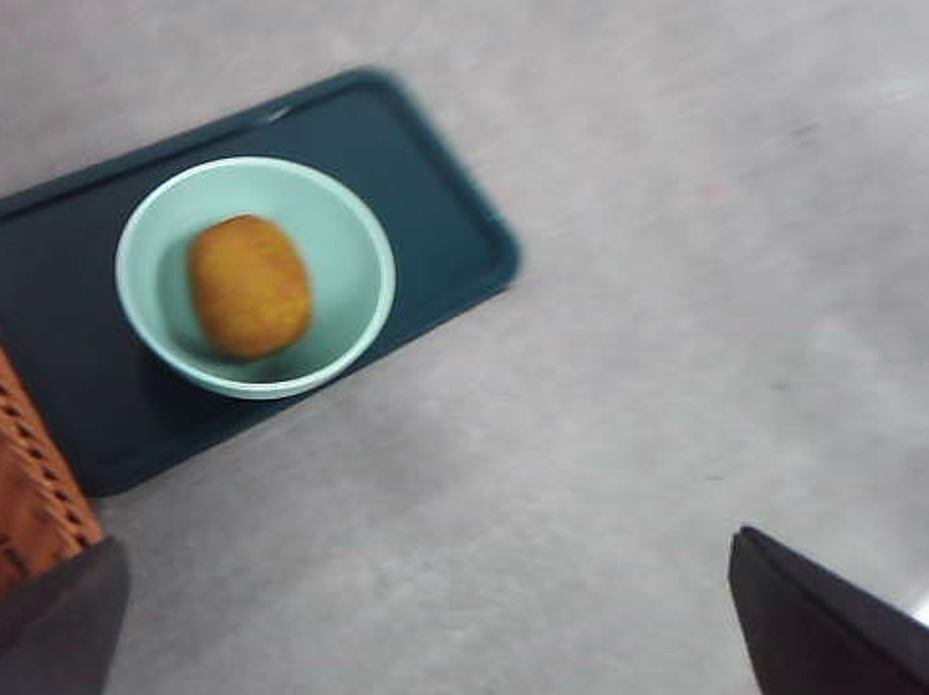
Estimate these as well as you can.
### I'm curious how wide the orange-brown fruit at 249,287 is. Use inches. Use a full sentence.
The width across the orange-brown fruit at 249,287 works out to 2.1 inches.

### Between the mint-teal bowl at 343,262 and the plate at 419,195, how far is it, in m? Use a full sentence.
From the plate at 419,195 to the mint-teal bowl at 343,262 it is 0.085 meters.

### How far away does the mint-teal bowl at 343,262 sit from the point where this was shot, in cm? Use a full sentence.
In this image, the depth of the mint-teal bowl at 343,262 is roughly 43.5 centimeters.

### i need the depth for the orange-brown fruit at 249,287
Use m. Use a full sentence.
The range from the camera to the orange-brown fruit at 249,287 is 0.399 meters.

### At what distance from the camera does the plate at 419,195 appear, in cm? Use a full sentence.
Seen from the camera, the plate at 419,195 lies at a depth of 49.7 centimeters.

